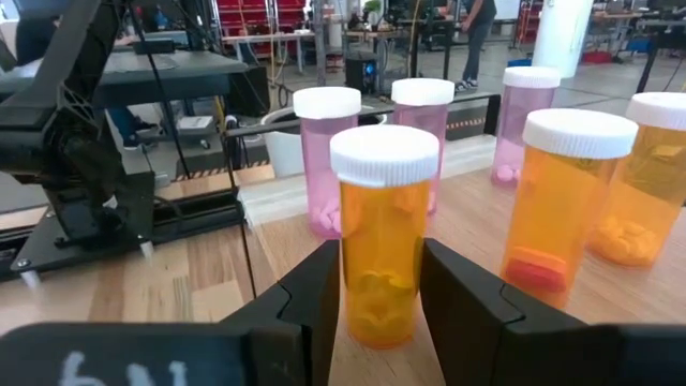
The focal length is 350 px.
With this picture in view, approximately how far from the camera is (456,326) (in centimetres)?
7.7

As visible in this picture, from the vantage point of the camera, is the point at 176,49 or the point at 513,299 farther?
the point at 176,49

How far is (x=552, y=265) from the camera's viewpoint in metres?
0.11

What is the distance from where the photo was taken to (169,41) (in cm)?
102.9

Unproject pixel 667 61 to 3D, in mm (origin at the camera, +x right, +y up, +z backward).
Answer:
(2937, 1216, -3160)

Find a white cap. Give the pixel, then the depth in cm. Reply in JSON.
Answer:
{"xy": [384, 158], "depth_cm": 8.1}

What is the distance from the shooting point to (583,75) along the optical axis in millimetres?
5080

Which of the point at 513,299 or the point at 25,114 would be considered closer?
the point at 513,299

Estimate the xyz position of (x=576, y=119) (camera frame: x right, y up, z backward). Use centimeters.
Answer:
(6.6, 2.1, -9.9)

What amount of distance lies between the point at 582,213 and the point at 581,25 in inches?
232.30

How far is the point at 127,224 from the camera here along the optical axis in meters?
0.40

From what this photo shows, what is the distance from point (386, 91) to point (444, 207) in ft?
15.56

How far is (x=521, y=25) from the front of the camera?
5409 mm

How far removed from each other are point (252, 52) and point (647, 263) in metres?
5.69

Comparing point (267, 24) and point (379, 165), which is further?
point (267, 24)

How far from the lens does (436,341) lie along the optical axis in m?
0.09

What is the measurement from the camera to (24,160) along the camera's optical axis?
31.3 centimetres

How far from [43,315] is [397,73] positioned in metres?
4.88
